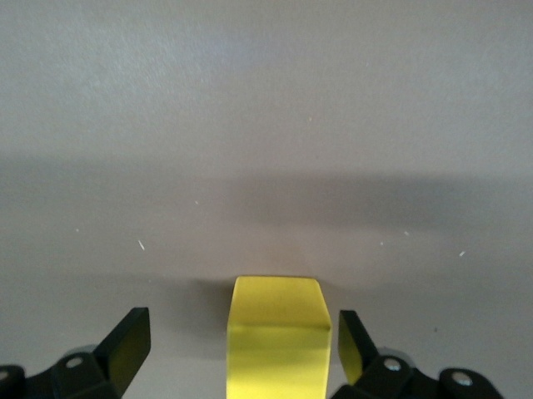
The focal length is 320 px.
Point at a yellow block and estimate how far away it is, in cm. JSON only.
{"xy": [280, 322], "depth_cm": 15.1}
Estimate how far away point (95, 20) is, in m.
0.168
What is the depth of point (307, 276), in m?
0.198
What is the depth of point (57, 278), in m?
0.200
